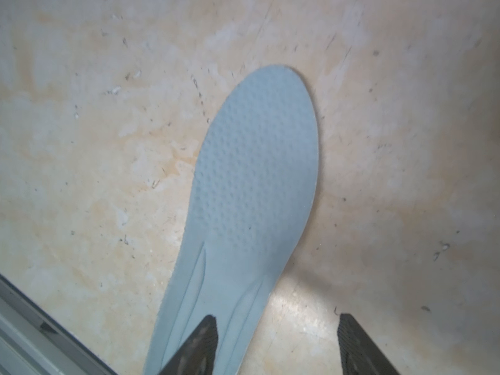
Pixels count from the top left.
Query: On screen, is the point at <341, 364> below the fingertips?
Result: yes
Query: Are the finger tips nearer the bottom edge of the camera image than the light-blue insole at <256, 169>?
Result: yes
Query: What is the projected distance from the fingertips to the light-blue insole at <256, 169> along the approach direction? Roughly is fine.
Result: approximately 69 mm
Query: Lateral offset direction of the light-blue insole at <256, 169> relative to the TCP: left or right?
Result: left
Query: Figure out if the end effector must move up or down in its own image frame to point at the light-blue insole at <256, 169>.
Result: up
